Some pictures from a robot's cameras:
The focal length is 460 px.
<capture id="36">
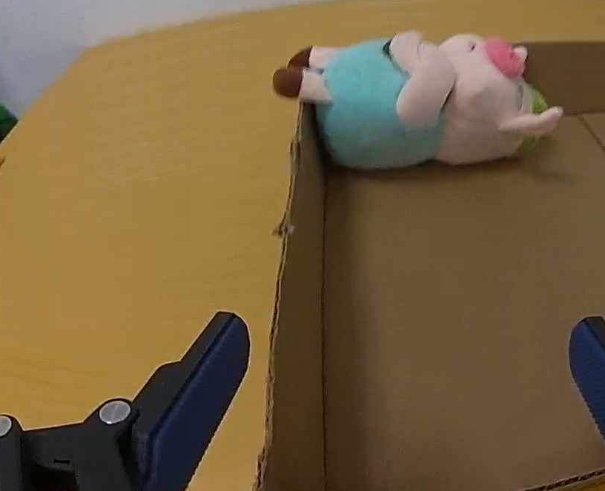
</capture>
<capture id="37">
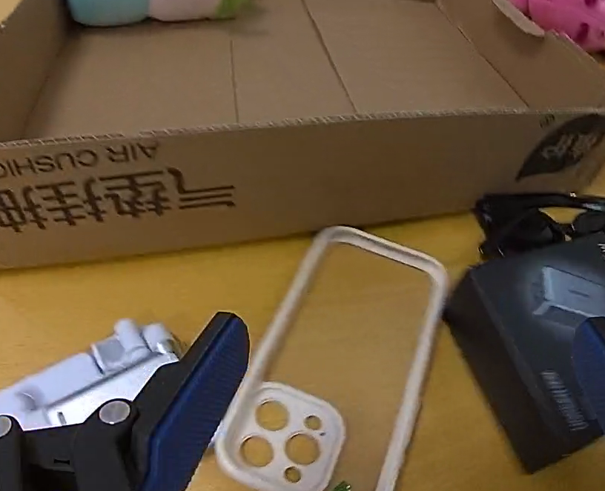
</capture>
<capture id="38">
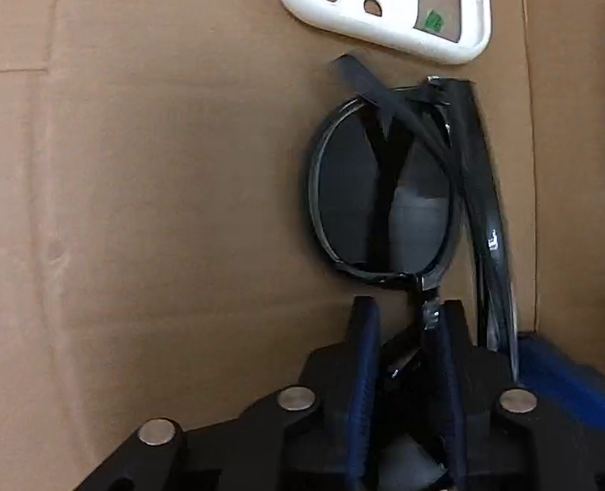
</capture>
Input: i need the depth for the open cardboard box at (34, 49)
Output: Approximately 8.9 cm
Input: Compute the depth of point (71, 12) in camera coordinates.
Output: Approximately 9.1 cm
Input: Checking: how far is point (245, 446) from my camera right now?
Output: Approximately 7.2 cm
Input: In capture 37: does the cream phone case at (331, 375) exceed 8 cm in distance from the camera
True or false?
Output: True
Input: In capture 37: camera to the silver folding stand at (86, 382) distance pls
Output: Approximately 17.8 cm
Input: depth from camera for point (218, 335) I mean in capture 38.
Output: Approximately 11.5 cm
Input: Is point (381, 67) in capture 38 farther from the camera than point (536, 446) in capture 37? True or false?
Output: False
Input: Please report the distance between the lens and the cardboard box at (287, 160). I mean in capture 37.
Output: Approximately 20.1 cm
